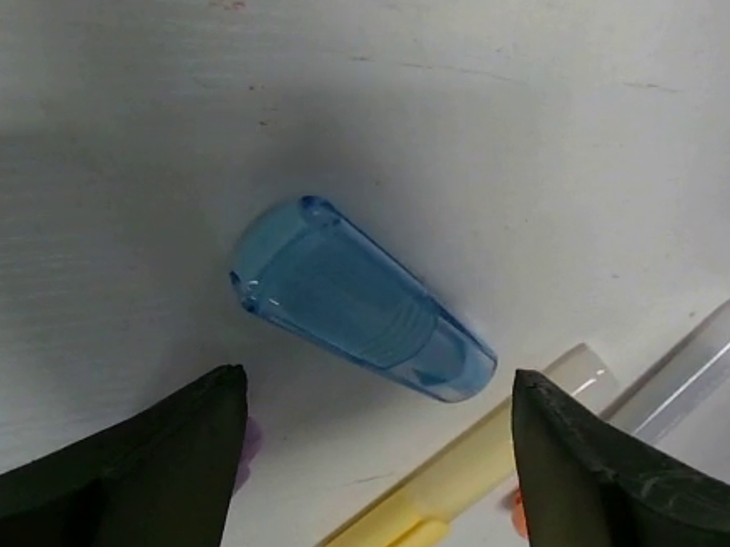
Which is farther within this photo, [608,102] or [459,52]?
[608,102]

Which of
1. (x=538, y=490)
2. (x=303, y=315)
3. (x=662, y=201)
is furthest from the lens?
(x=662, y=201)

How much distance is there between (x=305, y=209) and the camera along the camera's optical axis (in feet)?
0.429

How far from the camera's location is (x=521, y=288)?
177mm

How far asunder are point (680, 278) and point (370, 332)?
11.4cm

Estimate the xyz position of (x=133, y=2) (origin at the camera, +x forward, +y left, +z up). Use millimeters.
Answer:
(103, 35, 41)

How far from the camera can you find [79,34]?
4.05 inches

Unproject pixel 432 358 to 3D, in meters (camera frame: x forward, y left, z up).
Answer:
(0.164, -0.017, -0.022)

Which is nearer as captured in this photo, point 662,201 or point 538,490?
point 538,490

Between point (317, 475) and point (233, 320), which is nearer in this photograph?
point (233, 320)

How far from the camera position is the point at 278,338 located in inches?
6.12

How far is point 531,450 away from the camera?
0.403ft

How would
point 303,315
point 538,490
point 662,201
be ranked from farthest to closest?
point 662,201 > point 303,315 > point 538,490

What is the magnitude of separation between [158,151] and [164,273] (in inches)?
1.05

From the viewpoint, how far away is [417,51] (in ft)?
0.410

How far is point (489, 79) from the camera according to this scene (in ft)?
0.440

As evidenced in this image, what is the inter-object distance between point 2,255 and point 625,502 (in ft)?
0.356

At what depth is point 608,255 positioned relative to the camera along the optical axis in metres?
0.183

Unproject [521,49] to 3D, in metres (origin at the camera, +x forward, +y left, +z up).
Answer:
(0.133, -0.032, 0.045)

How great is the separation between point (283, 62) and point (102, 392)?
0.267 feet

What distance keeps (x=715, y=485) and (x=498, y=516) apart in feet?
0.634

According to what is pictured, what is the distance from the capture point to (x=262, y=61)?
0.115 metres
